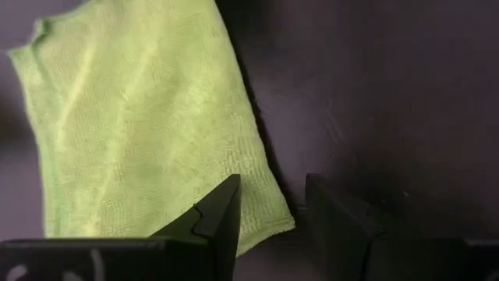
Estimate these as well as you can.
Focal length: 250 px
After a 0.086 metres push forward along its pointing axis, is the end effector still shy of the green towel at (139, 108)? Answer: No.
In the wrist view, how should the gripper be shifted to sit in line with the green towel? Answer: Left: 0.073 metres; up: 0.025 metres.
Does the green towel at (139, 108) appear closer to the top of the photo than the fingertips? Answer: Yes.
